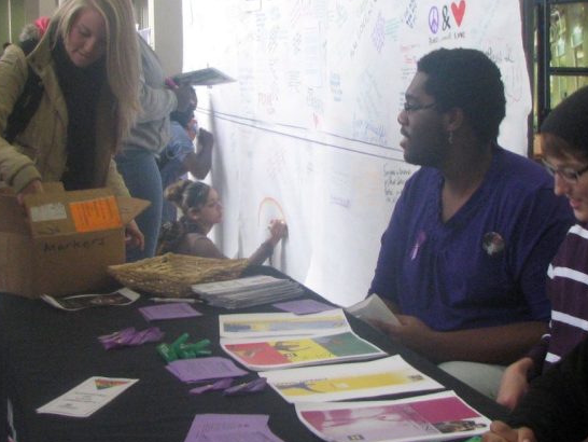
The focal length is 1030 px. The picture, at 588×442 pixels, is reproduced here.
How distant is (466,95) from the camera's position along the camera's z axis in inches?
91.5

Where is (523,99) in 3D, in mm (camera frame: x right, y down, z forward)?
(563, -297, 2489)

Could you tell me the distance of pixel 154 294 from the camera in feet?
8.05

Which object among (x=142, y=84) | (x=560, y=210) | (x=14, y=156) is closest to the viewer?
(x=560, y=210)

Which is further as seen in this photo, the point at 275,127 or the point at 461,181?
the point at 275,127

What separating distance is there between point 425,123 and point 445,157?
91mm

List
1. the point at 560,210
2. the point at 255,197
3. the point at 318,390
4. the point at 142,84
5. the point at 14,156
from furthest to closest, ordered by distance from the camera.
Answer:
the point at 255,197
the point at 142,84
the point at 14,156
the point at 560,210
the point at 318,390

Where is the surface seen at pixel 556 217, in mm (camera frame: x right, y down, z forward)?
(555, -8, 2157)

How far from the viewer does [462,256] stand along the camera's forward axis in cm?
226

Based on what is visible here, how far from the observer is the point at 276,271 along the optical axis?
2685 millimetres

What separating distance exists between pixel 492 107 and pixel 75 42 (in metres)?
1.16

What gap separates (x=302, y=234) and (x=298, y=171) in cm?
25

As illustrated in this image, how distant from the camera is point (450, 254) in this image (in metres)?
2.29

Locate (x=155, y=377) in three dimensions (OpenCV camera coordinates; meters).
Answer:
(-0.24, 0.27, 1.81)

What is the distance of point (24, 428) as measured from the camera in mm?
1597

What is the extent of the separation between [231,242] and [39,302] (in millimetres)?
2864

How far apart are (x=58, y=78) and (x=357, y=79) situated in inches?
41.3

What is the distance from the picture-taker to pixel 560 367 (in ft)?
4.75

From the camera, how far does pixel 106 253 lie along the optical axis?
101 inches

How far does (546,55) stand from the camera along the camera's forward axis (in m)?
9.45

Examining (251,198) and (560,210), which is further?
(251,198)

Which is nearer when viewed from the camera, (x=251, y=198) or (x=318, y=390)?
(x=318, y=390)

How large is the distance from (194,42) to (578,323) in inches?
174
